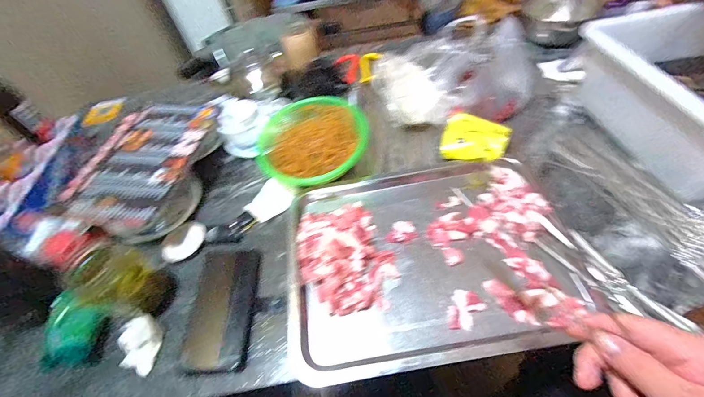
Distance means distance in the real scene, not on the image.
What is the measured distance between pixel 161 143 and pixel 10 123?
277 mm

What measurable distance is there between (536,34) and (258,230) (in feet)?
2.531

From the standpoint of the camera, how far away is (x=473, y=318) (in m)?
0.388

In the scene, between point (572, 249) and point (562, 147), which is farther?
point (562, 147)

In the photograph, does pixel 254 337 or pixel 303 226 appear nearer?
pixel 254 337

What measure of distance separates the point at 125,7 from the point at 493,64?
1.646m

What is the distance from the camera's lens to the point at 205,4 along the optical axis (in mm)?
1202

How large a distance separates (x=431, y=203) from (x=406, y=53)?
0.357 meters

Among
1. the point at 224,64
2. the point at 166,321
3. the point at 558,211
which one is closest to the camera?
the point at 166,321

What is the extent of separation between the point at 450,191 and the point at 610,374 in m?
0.292

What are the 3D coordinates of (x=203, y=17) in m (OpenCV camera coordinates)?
(-0.593, -0.722, 1.236)

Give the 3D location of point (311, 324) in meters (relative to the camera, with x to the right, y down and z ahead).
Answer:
(-0.052, 0.160, 0.395)

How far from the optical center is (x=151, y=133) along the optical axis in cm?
56.2

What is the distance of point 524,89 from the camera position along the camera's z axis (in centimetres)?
61.6

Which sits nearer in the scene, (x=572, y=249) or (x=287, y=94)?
(x=572, y=249)

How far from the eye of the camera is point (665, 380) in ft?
0.775

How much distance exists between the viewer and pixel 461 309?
0.394 m

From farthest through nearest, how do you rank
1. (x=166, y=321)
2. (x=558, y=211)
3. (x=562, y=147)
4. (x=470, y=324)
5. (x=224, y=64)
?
(x=224, y=64) → (x=562, y=147) → (x=558, y=211) → (x=166, y=321) → (x=470, y=324)

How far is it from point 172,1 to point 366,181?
1204mm

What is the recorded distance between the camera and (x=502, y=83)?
1.915ft

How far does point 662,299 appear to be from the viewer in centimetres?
39.2

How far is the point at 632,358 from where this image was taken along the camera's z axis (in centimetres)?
25.6

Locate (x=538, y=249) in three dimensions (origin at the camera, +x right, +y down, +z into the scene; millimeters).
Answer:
(261, 72, 434)
